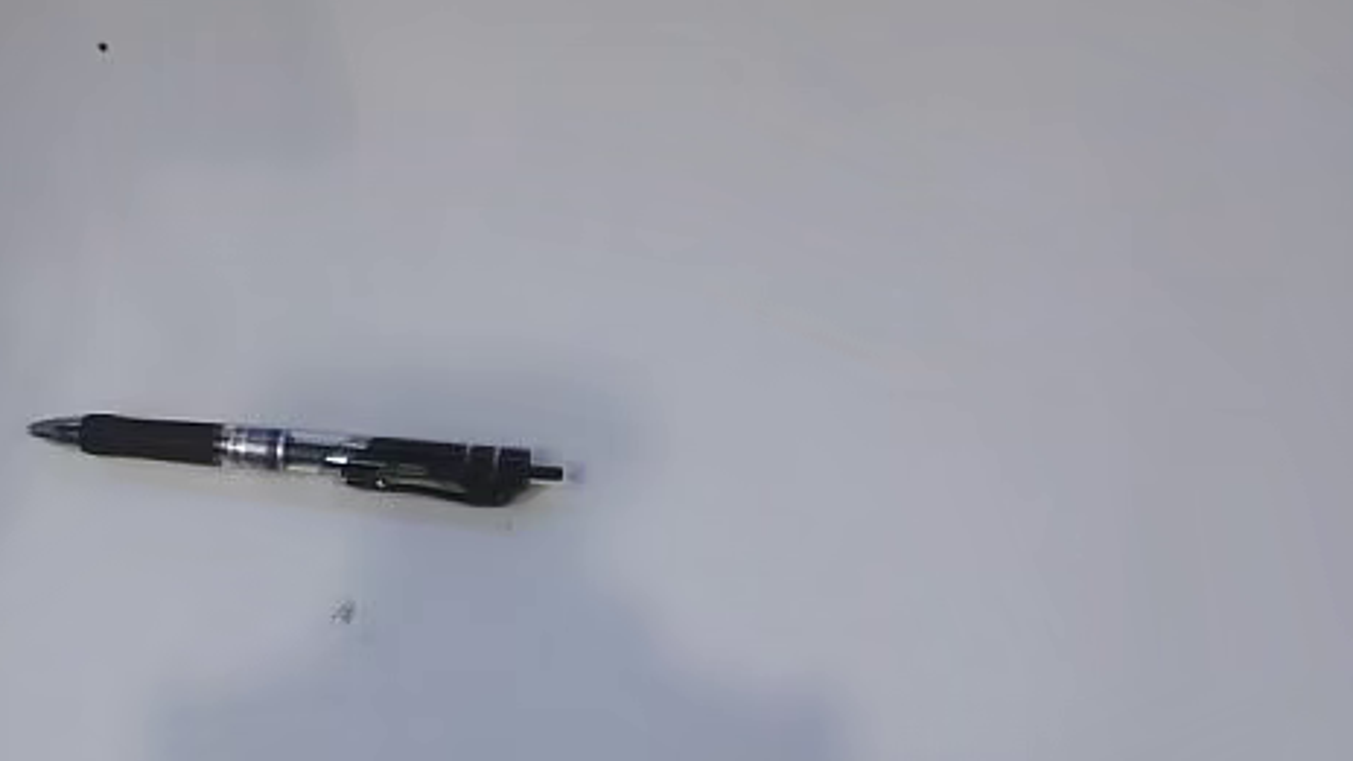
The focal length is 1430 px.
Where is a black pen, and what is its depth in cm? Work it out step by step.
Pixel: (479, 476)
Opposite edges: (35, 435), (552, 482)
Size in pixels = sqrt((552 - 35)**2 + (482 - 435)**2) = 519 px
Physical size ~ 14.3 cm
Distance = focal length * physical size / size in pixels = 1430 * 14.3 / 519 = 39.4 cm
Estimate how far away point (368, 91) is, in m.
0.412
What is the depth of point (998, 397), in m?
0.368
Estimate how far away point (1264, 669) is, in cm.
34.4
